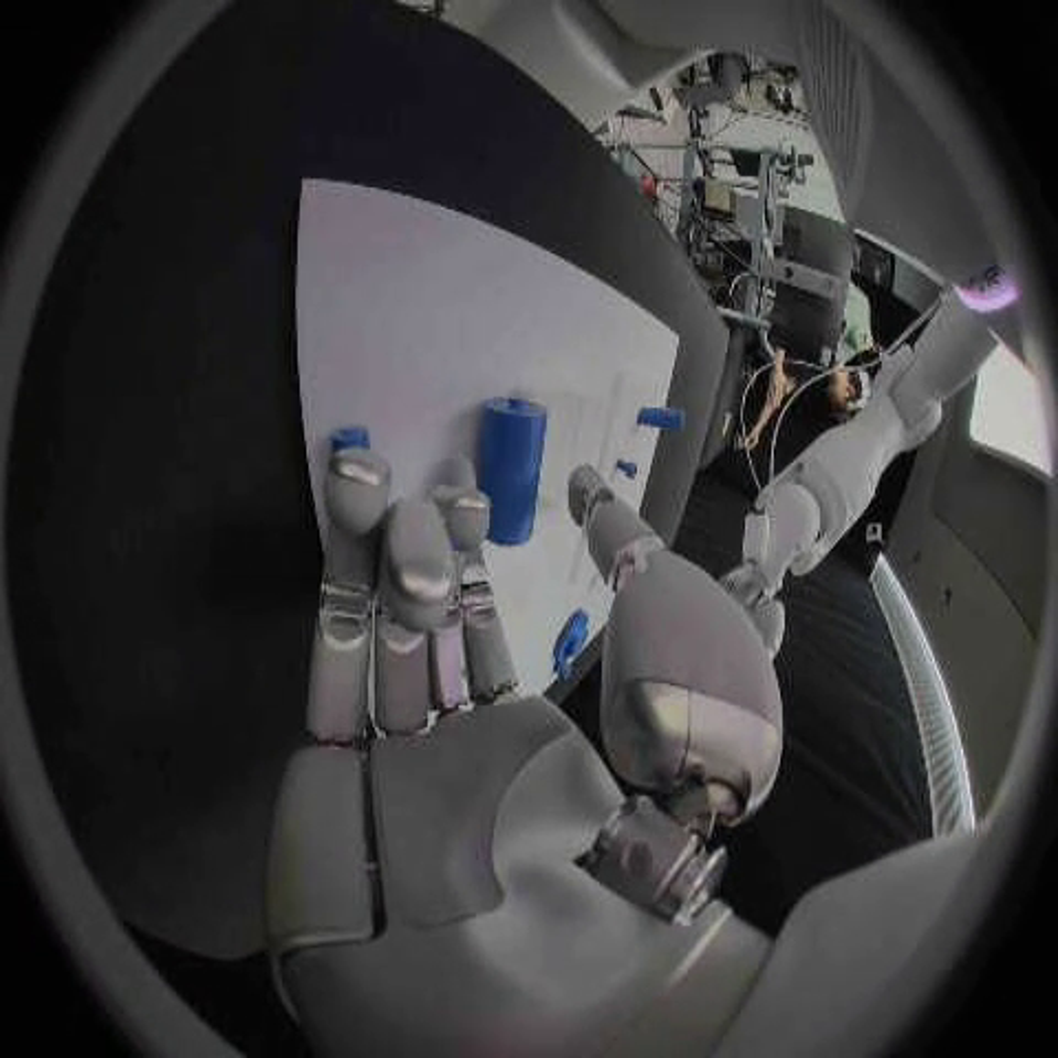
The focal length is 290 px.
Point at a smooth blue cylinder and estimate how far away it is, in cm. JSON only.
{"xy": [512, 430], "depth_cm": 13.4}
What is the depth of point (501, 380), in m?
0.150
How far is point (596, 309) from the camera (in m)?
0.182
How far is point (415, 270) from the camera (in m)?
0.098
